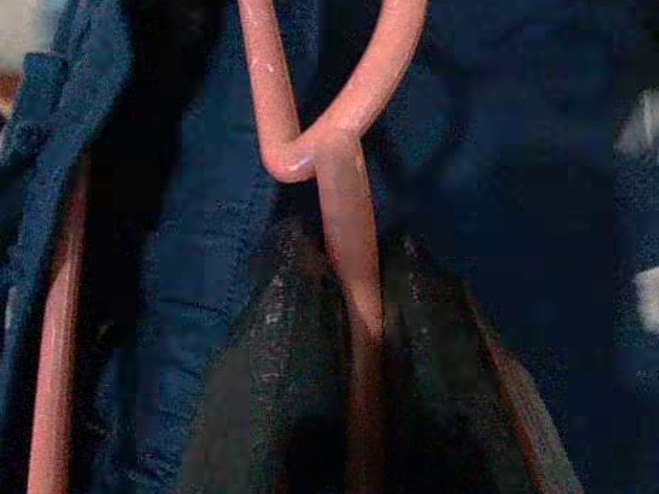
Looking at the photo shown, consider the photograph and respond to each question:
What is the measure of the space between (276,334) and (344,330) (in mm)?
12

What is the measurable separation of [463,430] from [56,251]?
0.115 meters

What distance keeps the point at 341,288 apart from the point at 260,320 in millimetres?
15

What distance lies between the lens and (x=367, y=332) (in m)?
0.080

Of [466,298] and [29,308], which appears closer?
[466,298]

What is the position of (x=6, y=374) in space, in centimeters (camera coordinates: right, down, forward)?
(-8.1, 3.2, 14.0)

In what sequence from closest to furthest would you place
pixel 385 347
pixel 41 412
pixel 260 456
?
1. pixel 260 456
2. pixel 385 347
3. pixel 41 412

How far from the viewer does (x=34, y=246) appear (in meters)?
0.139

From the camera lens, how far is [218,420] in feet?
0.204

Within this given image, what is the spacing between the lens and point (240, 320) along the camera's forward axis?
7.2cm

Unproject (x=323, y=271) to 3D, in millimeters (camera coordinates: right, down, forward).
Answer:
(-1, 3, 78)

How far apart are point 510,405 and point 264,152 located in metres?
0.059

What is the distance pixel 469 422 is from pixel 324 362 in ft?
0.055

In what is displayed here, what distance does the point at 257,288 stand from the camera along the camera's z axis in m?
0.076

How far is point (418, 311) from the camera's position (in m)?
0.074

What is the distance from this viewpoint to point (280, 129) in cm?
10.1

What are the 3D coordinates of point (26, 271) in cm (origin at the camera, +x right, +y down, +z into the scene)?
(-7.5, 0.6, 13.9)

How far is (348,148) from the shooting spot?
0.089m

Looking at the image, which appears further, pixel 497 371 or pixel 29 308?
pixel 29 308

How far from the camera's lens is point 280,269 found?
77mm

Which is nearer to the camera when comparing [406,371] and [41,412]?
[406,371]

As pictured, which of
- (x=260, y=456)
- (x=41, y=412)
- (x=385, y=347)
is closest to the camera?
(x=260, y=456)
